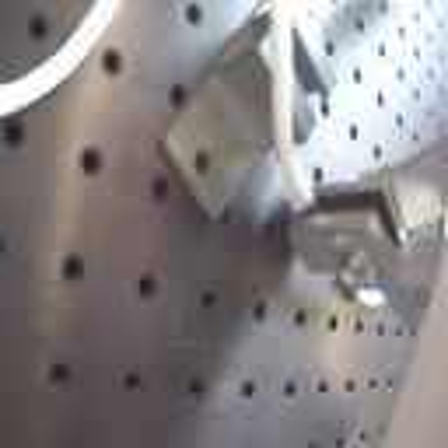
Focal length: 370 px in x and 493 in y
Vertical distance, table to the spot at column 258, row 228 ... 0.0 centimetres
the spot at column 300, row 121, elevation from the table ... 2.8 centimetres
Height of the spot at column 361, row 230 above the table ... 4.8 centimetres
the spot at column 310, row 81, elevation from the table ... 2.3 centimetres
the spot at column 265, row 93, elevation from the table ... 2.1 centimetres
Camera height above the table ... 10.8 centimetres
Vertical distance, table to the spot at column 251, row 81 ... 1.8 centimetres
